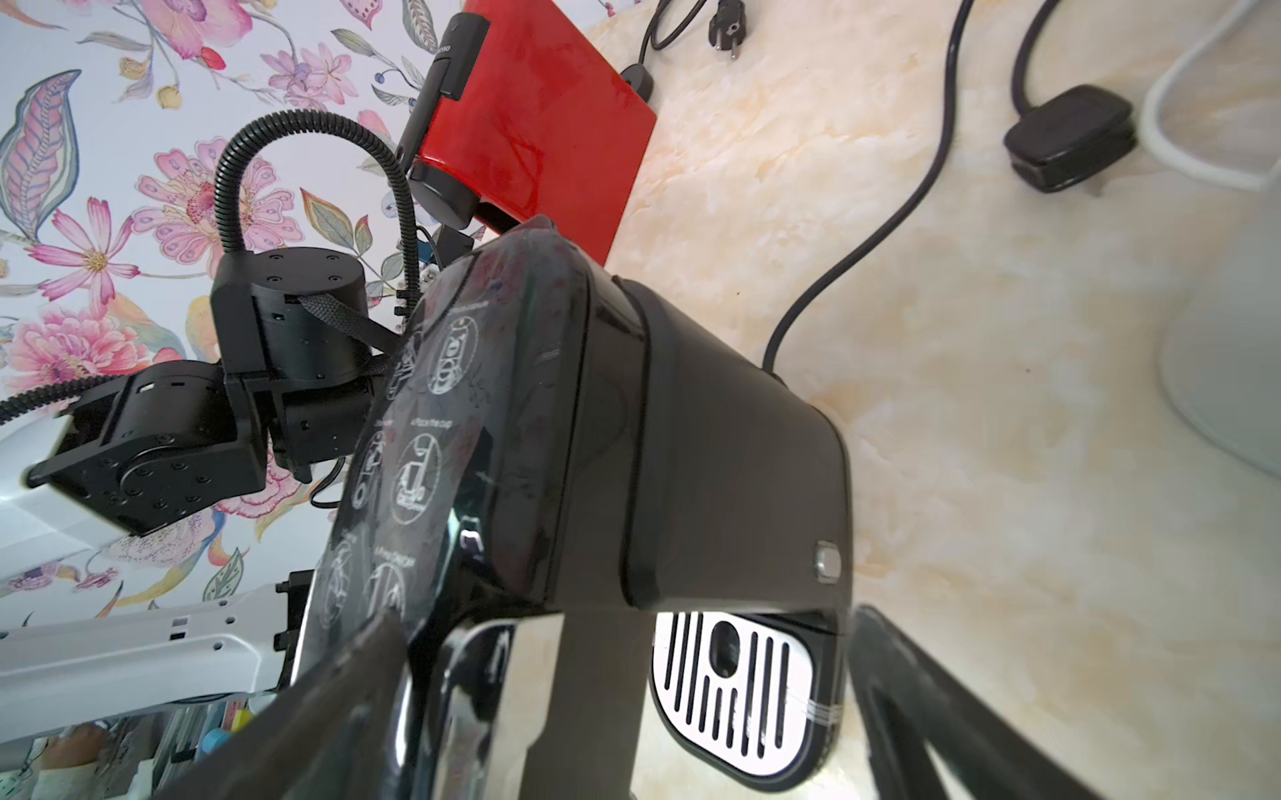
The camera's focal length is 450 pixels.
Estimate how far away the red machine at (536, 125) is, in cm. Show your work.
Real span ~ 21.5 cm
Opposite edges: (424, 86), (639, 162)
Apparent span = sqrt((639 - 424)**2 + (162 - 86)**2) = 228 px
Depth = focal length * real span / apparent span = 450 * 21.5 / 228 = 42.4 cm
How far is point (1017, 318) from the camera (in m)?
0.241
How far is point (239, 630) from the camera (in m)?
0.345
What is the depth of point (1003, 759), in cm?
6.0
